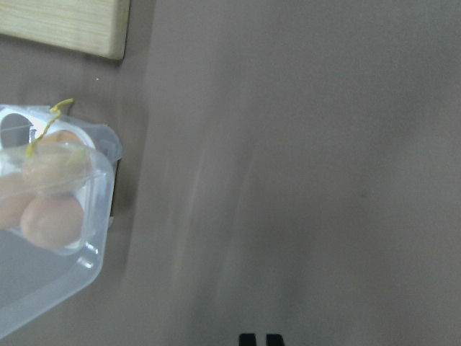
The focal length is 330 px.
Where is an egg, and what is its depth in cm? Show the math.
Location: (52, 220)
Edge pixels: (50, 196), (53, 248)
Size in the image = sqrt((53 - 50)^2 + (248 - 196)^2) = 52 px
Actual size ≈ 3.7 cm
Distance from the camera = focal length * actual size / size in the image = 330 * 3.7 / 52 = 23.5 cm
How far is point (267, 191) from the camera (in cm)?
23.3
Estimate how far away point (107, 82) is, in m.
0.254
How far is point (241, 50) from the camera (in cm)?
21.7
